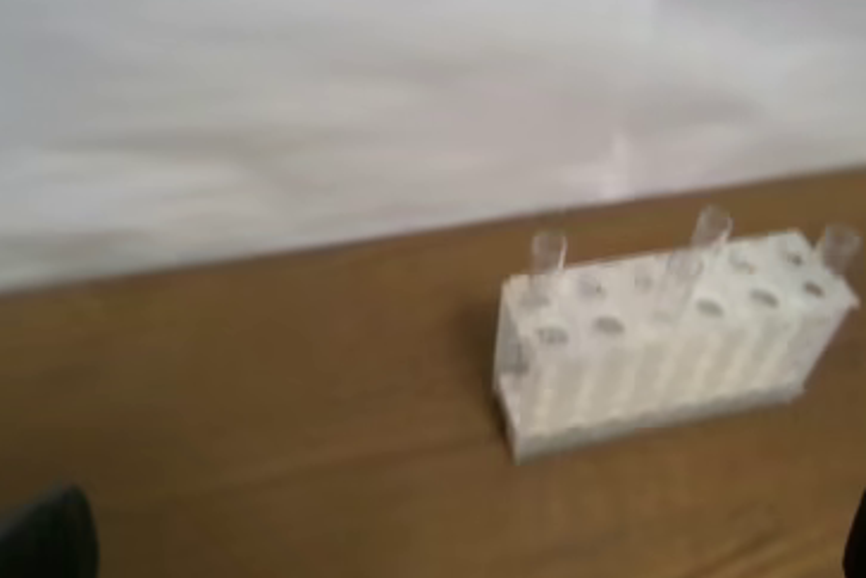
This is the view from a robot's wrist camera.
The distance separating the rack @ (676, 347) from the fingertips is 12.2 in.
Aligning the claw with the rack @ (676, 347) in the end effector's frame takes 3.9 in to the right and 5.6 in down.
